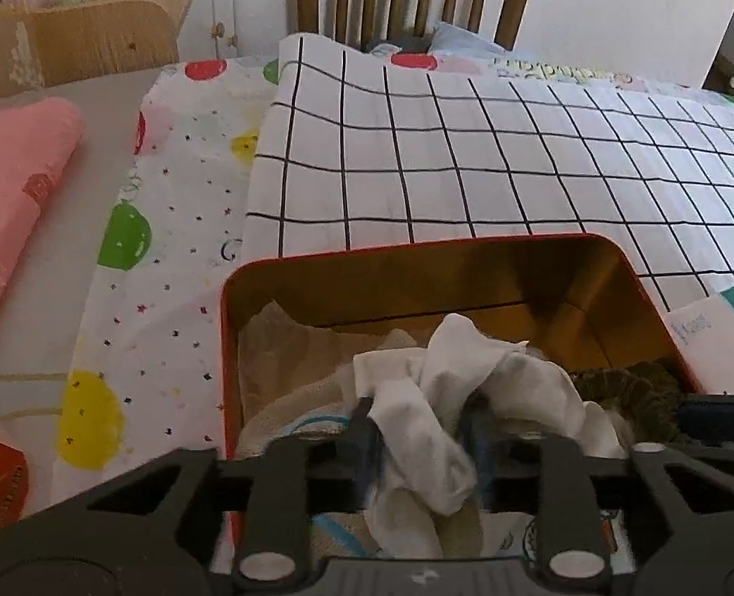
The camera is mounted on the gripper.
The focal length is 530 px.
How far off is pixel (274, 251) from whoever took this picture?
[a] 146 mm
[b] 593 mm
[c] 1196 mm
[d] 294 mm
d
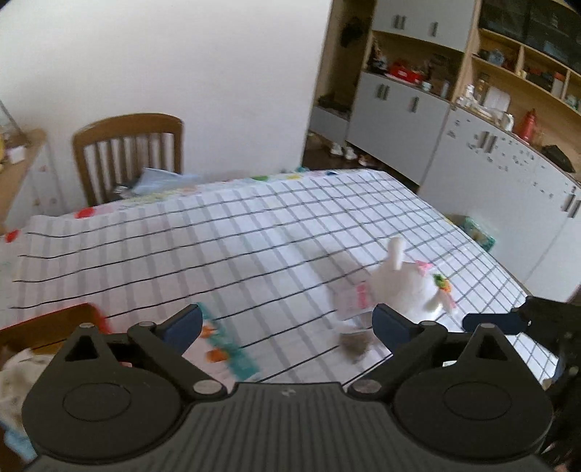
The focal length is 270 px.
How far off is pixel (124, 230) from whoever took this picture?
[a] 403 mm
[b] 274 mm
a
